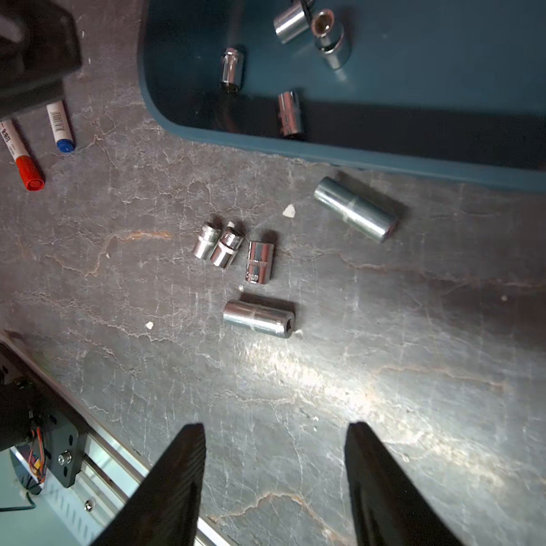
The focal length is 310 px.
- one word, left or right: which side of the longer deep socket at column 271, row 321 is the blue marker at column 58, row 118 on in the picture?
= left
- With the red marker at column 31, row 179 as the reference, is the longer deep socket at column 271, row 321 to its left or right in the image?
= right
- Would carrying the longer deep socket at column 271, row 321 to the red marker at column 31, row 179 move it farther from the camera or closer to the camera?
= farther
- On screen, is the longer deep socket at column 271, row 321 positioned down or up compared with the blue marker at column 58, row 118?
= down
